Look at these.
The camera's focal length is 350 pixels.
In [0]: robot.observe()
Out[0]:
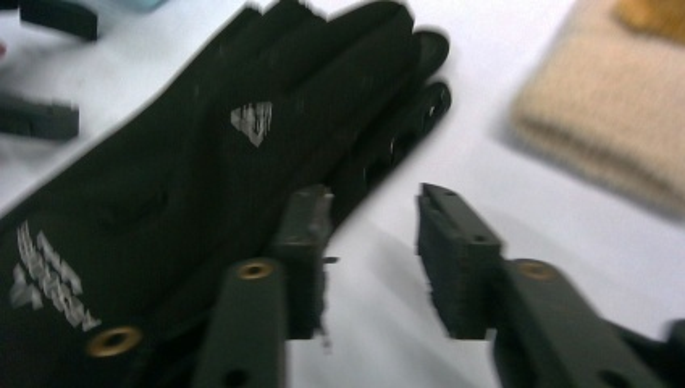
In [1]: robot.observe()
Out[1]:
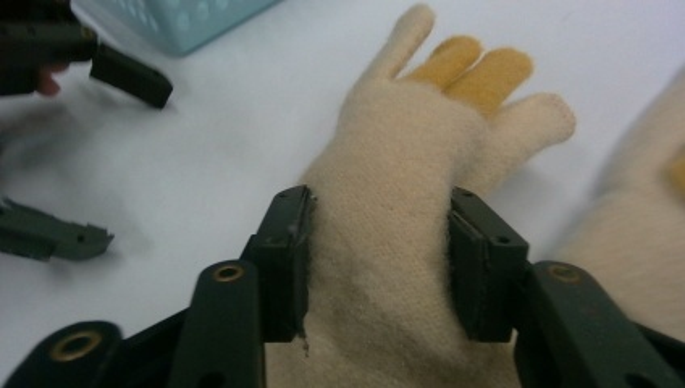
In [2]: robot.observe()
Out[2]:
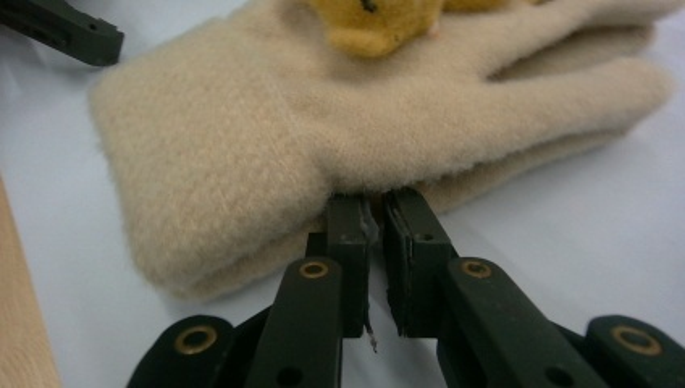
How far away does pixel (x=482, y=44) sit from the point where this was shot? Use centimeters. Around 11.7 cm
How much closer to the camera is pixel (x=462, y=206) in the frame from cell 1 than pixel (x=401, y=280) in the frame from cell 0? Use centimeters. 3.8 cm
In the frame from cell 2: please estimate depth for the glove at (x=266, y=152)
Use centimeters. Around 8.5 cm
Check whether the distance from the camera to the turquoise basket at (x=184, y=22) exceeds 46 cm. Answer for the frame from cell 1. No
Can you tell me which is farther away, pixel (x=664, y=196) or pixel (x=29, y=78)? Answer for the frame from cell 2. Pixel (x=29, y=78)
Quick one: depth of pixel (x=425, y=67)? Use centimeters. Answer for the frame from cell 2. Around 10.9 cm
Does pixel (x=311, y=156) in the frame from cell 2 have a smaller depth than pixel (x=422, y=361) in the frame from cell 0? Yes
